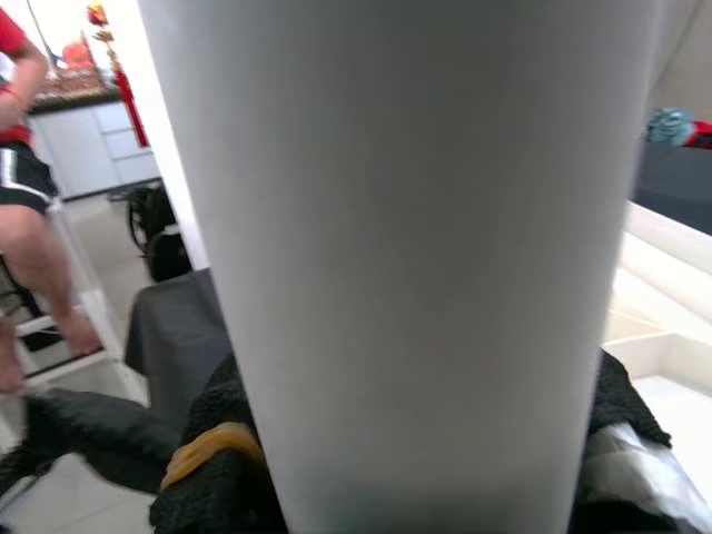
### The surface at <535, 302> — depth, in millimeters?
Around 48 mm.

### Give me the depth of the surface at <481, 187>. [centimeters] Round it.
The camera is 4 cm from the surface at <481, 187>.

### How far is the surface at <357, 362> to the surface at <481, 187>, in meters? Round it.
They're about 0.02 m apart.

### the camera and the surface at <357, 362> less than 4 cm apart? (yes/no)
No

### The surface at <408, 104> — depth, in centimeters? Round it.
The surface at <408, 104> sits about 4 cm away.

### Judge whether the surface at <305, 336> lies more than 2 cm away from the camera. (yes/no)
Yes

